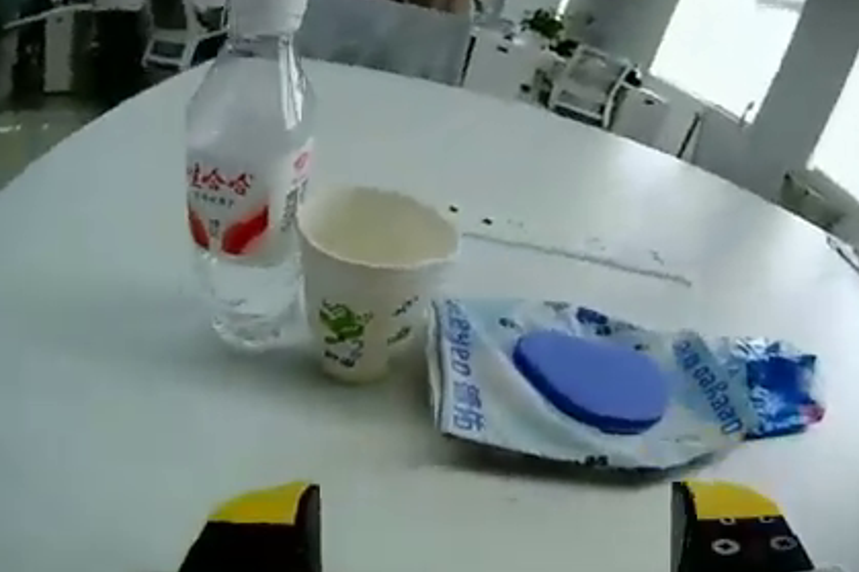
Give the depth of the wet-wipe pack relative to the camera.
Approx. 0.236 m
Give the depth of the paper cup relative to the camera.
Approx. 0.167 m
How much is the distance from the wet-wipe pack at column 591, row 388 to the paper cup at column 370, row 279?
Approx. 0.137 m
